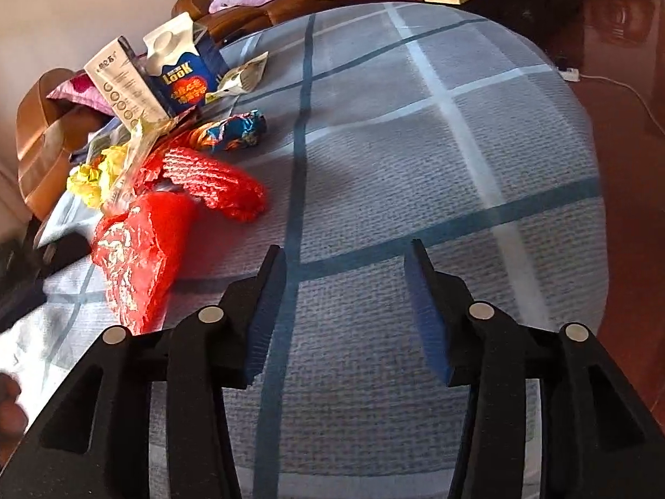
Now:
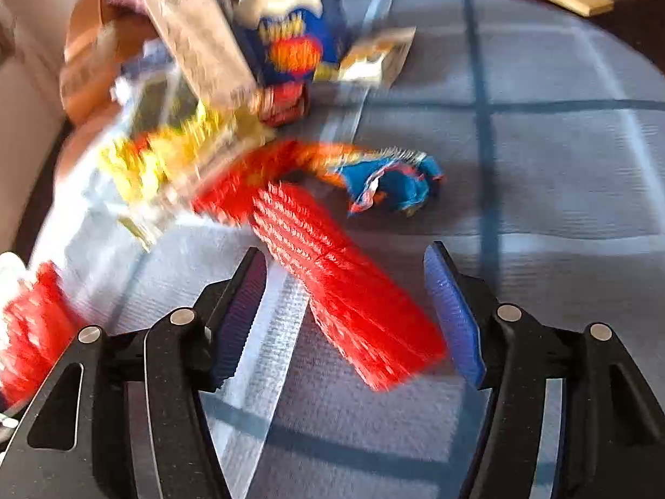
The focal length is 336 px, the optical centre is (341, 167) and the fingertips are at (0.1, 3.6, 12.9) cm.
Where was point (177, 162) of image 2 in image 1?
[120, 159]
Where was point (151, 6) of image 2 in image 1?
[90, 73]
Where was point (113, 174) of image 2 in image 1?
[81, 192]
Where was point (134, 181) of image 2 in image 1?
[95, 190]
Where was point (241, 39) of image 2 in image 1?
[152, 86]
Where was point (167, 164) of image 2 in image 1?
[114, 163]
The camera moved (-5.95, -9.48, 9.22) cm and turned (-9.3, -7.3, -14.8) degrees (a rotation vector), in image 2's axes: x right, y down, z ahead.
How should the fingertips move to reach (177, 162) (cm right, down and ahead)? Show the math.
Same point in image 1: (120, 159)
Lens distortion: too large to triangulate
Depth by eye ≈ 18.9 cm
Right of the camera ≈ -10.1 cm
Down from the camera ≈ -0.3 cm
Offset = (right, down, depth) − fingertips = (-10.1, -0.3, 18.9) − (0.1, 3.6, 12.9) = (-10.2, -3.9, 6.0) cm
Between the fingers? no
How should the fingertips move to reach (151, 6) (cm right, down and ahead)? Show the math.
Same point in image 1: (90, 73)
Lens distortion: too large to triangulate
Depth by eye ≈ 20.0 cm
Right of the camera ≈ -14.2 cm
Down from the camera ≈ -12.0 cm
Offset = (right, down, depth) − fingertips = (-14.2, -12.0, 20.0) − (0.1, 3.6, 12.9) = (-14.3, -15.6, 7.1) cm
Between the fingers? no
